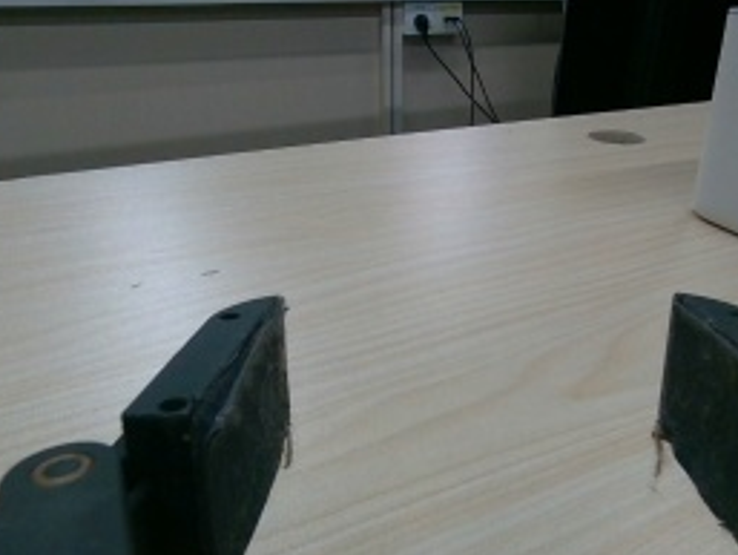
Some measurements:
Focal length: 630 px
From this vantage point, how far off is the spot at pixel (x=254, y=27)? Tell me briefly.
The spot at pixel (x=254, y=27) sits about 1.458 metres away.
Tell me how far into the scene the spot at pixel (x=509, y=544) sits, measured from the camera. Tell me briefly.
Roughly 0.155 metres from the viewpoint.
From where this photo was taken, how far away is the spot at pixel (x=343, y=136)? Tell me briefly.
1.662 metres.
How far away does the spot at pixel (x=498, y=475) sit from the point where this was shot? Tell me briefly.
Close to 0.177 metres.
